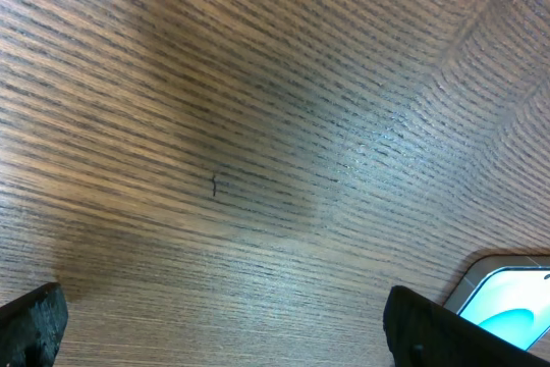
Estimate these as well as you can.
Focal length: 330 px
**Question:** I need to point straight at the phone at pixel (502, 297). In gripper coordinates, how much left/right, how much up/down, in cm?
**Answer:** right by 12.0, then down by 3.5

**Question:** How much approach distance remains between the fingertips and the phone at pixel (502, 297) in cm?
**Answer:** 3.7

